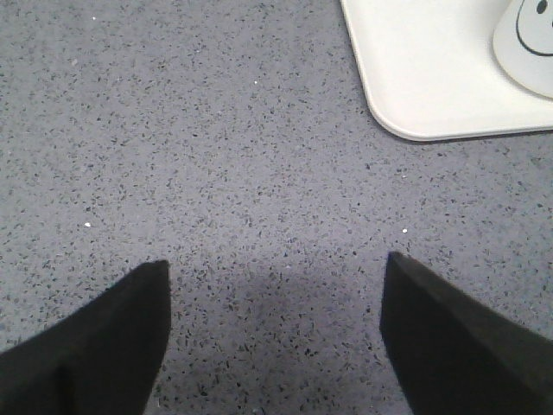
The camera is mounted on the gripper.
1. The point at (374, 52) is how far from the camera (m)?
Roughly 0.317 m.
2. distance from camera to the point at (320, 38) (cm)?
32.3 cm from the camera.
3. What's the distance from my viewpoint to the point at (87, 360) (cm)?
Roughly 7.3 cm from the viewpoint.
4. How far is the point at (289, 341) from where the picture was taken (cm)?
Somewhere near 22.6 cm.
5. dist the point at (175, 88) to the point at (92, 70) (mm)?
Looks like 61 mm.
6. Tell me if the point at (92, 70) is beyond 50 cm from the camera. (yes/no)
no
